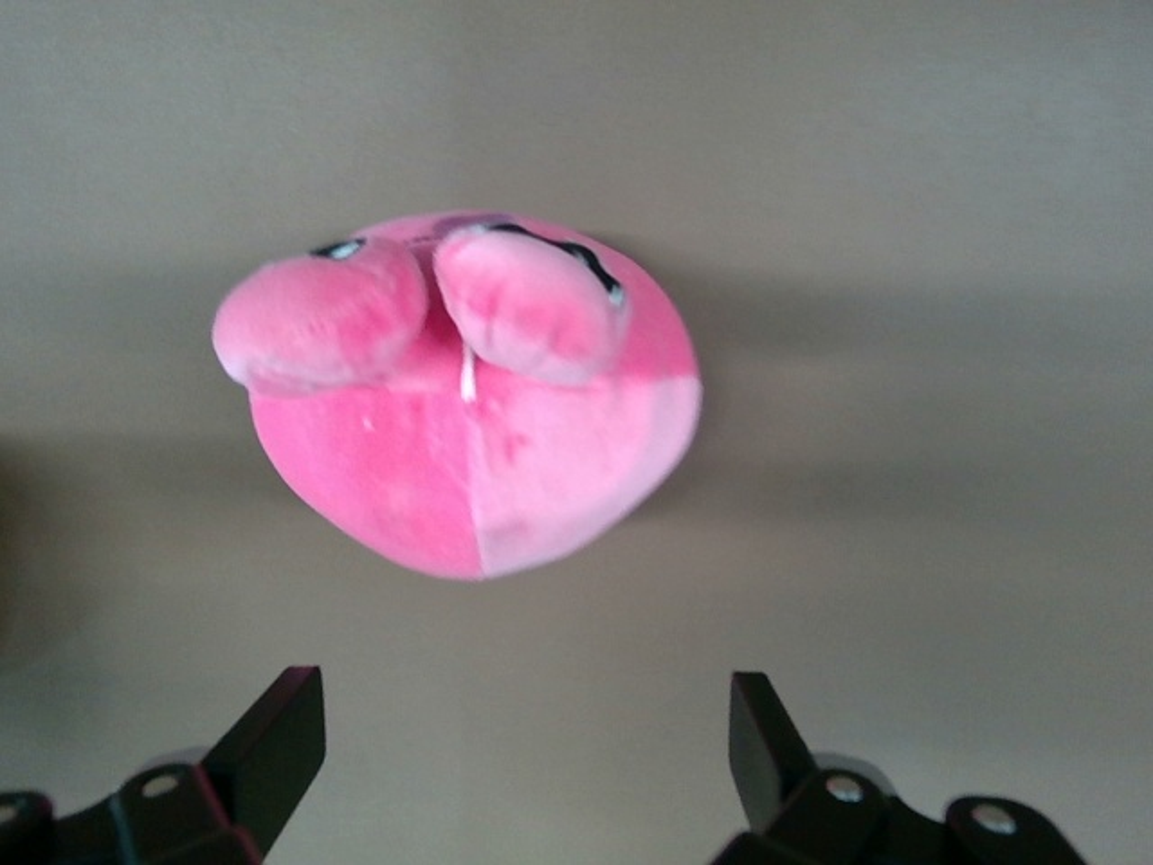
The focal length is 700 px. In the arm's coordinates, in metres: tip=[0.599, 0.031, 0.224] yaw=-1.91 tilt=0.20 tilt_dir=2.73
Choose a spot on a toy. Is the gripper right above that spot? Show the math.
Toy: at (474, 382)
Going straight down, the gripper lands at: (552, 517)
Offset right in the image ≈ -0.022 m
Offset up in the image ≈ 0.056 m
Image right, in the arm's axes = (cos(yaw), sin(yaw)) = (cos(-1.91), sin(-1.91)) = (-0.333, -0.943)
Image up, in the arm's axes = (-sin(yaw), cos(yaw)) = (0.943, -0.333)
Move = offset right × image right + offset up × image up = -0.022 × (-0.333, -0.943) + 0.056 × (0.943, -0.333) = (0.060, 0.002) m
New position = tip + move = (0.599, 0.031) + (0.060, 0.002) = (0.659, 0.033) m
Length of the move = √(0.060² + 0.002²) = 0.060 m
Lined up (within 0.02 m)? 0.060 ≥ 0.02, so no
